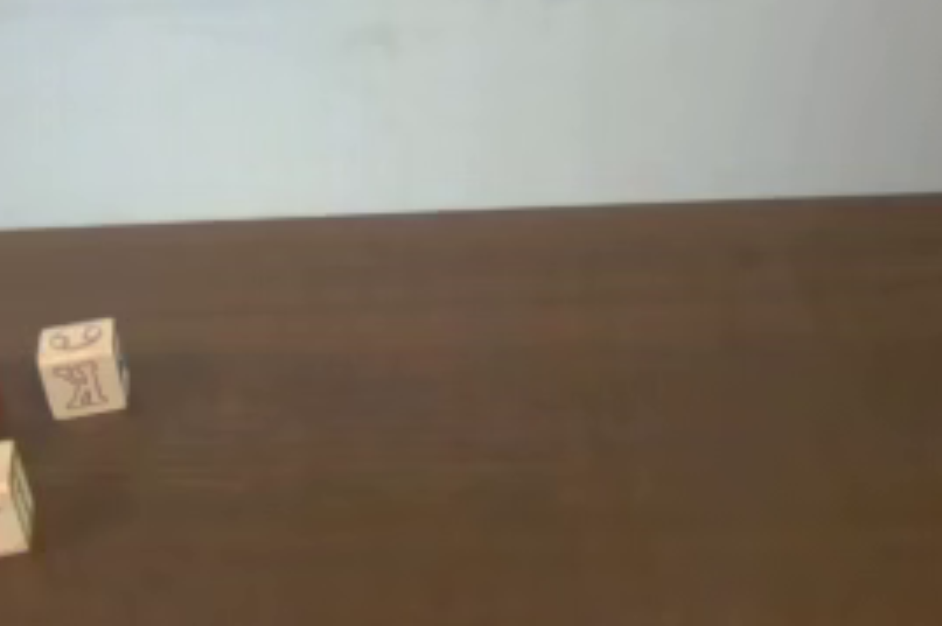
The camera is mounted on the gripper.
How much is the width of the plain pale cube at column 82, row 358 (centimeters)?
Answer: 3.5 centimeters
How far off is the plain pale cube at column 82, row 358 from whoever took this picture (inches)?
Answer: 18.1 inches
